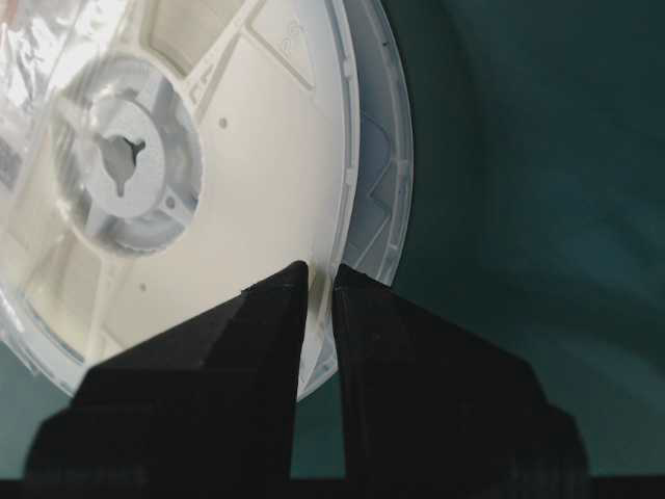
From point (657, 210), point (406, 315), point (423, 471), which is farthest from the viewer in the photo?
point (657, 210)

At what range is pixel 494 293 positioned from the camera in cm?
15.8

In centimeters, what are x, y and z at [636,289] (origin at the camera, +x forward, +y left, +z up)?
(14.2, -6.5, -0.6)

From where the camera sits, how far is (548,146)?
0.147 m

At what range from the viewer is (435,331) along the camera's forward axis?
101 millimetres

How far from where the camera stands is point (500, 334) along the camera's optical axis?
158mm

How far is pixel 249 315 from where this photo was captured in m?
0.113

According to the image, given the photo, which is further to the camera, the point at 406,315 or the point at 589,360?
the point at 589,360

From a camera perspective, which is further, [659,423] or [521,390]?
[659,423]

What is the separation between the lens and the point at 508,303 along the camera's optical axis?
6.15 inches

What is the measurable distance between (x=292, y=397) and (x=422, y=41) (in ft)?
0.280

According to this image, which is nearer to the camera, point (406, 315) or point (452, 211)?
point (406, 315)

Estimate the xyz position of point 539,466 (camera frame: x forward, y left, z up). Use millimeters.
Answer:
(75, -23, -23)

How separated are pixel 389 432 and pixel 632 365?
89 millimetres

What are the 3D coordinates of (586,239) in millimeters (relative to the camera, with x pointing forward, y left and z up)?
(146, -56, 4)

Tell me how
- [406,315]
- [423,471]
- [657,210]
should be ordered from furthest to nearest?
1. [657,210]
2. [406,315]
3. [423,471]

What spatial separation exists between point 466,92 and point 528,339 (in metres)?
0.058

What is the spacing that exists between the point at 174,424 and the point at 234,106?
110mm

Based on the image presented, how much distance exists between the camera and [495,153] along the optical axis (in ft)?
0.499

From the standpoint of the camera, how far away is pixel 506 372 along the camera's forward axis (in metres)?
0.084

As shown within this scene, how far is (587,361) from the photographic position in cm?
14.9

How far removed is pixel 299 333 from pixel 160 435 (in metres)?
0.050
